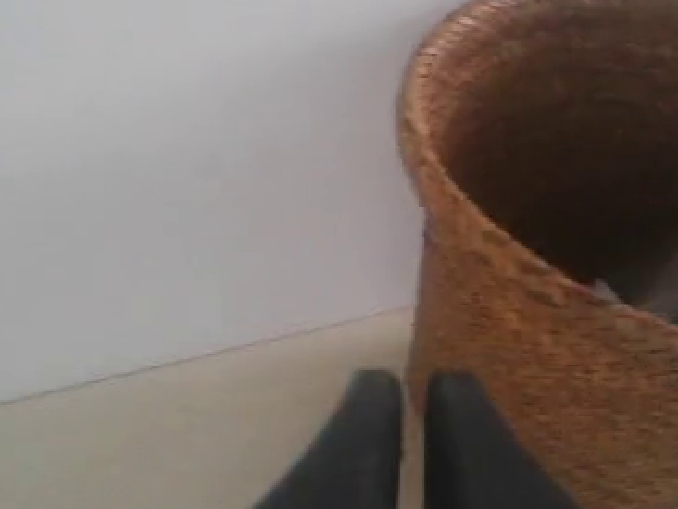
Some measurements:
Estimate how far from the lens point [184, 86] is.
Roughly 45.8 cm.
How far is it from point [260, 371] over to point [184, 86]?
My estimate is 20.5 cm.
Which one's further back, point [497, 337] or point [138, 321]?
Point [138, 321] is more distant.
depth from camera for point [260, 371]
It's roughly 58.7 cm from the lens.
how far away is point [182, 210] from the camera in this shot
About 50.8 cm from the camera.
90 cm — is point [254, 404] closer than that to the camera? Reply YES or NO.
YES
